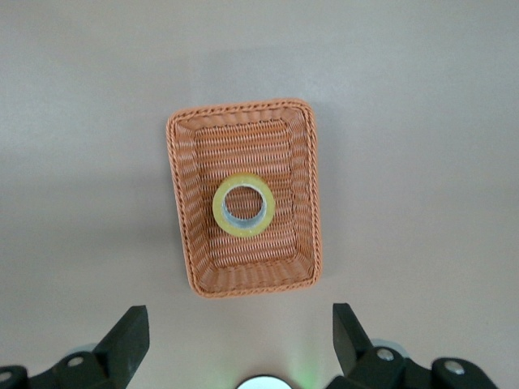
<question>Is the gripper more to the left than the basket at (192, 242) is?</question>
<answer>no</answer>
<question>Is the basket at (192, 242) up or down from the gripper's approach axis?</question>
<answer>down</answer>
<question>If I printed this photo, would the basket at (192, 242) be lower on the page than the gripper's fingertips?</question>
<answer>no</answer>
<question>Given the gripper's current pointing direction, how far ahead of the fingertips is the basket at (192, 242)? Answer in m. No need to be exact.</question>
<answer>~0.39 m</answer>
